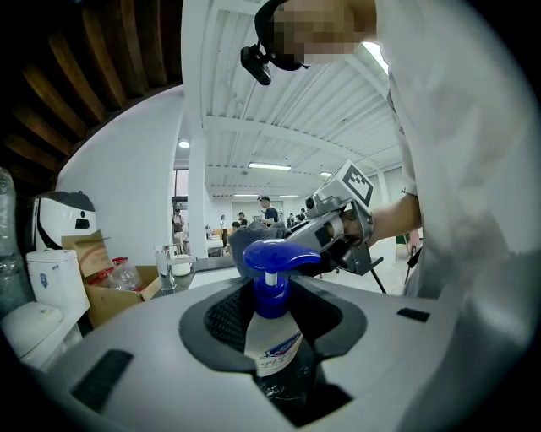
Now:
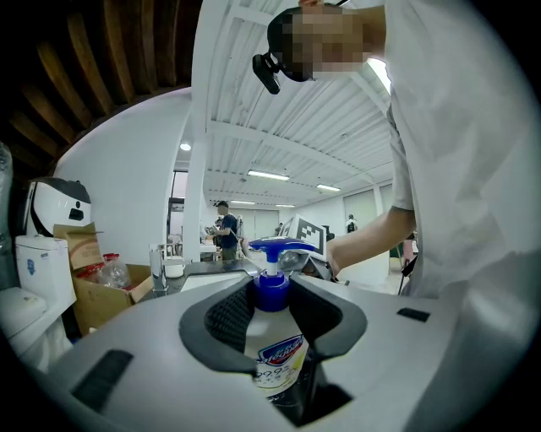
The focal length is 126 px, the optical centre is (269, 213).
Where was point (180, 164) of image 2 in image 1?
[180, 163]
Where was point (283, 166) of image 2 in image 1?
[284, 156]
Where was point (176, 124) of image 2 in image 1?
[171, 123]
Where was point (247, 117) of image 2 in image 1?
[243, 109]
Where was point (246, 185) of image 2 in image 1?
[248, 178]
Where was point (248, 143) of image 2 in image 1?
[246, 136]
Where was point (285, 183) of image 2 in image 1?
[287, 173]
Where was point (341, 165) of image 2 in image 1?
[344, 152]
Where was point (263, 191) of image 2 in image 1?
[265, 183]
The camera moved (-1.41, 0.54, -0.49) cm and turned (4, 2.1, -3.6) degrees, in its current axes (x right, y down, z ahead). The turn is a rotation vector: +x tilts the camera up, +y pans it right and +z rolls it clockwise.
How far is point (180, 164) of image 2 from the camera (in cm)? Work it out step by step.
Same point in image 1: (180, 163)
Lens distortion: too large to triangulate
Depth: about 360.4 cm
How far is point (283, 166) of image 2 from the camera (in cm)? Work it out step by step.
Same point in image 1: (284, 156)
Lens distortion: small
With the camera's turn undone = (284, 156) rotated by (-4, -2.1, 3.6) degrees = (282, 167)
Parallax in x = 282 - 283 = -1 px, too small to triangulate
Depth: about 330.3 cm
